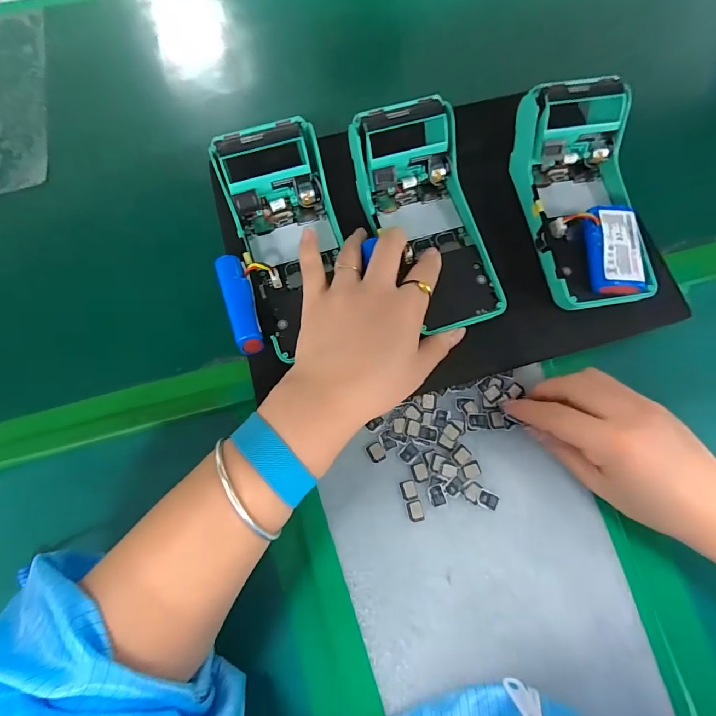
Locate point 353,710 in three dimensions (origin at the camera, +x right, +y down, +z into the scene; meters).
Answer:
(-0.003, 0.226, 0.255)

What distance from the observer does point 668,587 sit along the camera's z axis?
0.932 ft

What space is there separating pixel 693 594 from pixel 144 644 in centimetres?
35.3

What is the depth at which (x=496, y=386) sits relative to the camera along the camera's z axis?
31.3 cm

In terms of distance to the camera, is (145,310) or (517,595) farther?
(145,310)

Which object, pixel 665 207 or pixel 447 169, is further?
pixel 665 207

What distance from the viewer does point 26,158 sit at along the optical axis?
1.156ft

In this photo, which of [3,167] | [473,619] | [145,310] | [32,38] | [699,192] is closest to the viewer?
[473,619]

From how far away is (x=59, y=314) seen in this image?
0.481 m

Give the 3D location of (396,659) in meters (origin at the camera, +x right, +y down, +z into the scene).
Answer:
(0.025, 0.200, 0.263)

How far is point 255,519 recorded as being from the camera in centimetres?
21.2

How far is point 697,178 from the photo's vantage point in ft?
4.227

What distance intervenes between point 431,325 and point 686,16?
143.9 centimetres

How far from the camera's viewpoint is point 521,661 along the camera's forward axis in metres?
0.266

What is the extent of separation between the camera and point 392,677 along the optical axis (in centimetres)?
26.0

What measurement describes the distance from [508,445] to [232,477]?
20.5 cm

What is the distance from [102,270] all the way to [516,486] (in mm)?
588

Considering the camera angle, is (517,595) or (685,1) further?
(685,1)

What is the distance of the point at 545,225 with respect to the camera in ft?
0.998

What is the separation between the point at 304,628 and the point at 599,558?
21.3 cm

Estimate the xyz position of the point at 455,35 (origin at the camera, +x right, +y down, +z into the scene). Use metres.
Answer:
(0.194, -0.649, 0.772)

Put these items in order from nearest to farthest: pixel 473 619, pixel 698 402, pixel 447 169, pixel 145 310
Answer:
pixel 473 619 → pixel 447 169 → pixel 145 310 → pixel 698 402

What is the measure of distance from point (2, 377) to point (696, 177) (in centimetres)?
185.1
